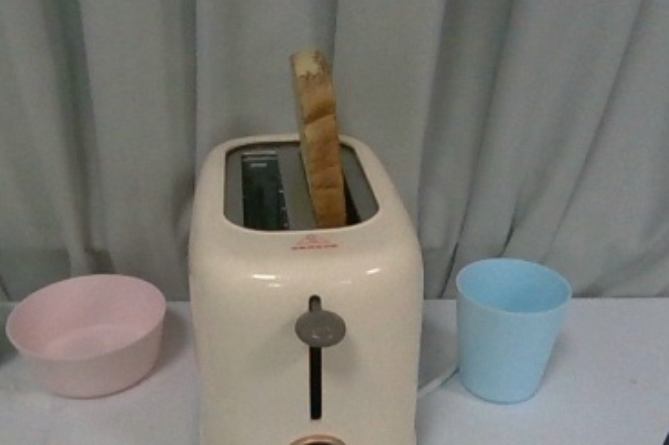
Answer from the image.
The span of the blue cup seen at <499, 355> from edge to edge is 6.5cm.
